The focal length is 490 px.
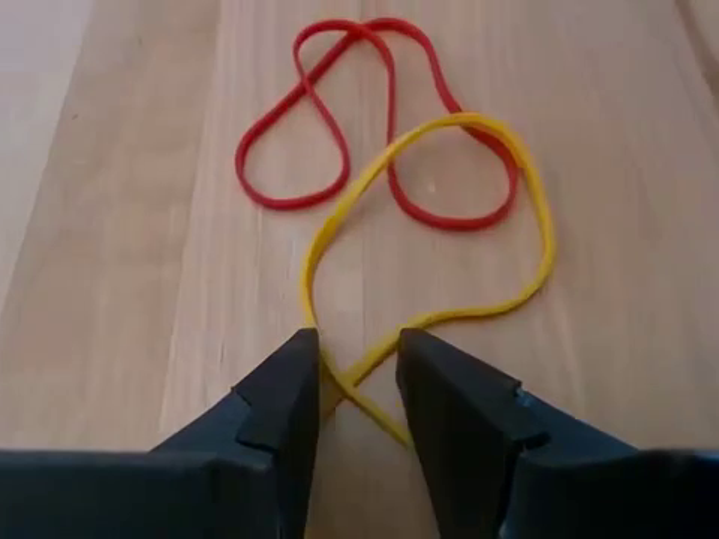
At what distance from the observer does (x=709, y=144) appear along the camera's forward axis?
12.9cm

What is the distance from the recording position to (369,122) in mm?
134

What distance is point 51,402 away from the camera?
0.103 m

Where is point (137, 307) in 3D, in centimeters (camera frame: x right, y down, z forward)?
(-5.4, 0.9, 11.3)

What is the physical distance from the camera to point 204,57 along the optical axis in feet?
0.474

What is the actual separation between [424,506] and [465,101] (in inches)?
4.03

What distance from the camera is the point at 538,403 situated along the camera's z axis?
0.073 metres

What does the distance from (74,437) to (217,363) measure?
0.035m

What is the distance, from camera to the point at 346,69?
0.142 metres

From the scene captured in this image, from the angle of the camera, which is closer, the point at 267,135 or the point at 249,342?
the point at 249,342

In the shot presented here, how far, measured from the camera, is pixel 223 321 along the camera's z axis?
0.364 ft

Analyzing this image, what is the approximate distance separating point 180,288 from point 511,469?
85 millimetres

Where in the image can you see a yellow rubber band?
(432,255)

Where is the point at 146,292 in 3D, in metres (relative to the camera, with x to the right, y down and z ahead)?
(-0.052, 0.006, 0.114)

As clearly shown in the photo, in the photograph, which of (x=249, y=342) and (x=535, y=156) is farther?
(x=535, y=156)

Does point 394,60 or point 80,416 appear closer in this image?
point 80,416

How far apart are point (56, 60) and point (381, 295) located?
0.128 m

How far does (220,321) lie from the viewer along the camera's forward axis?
0.111 m
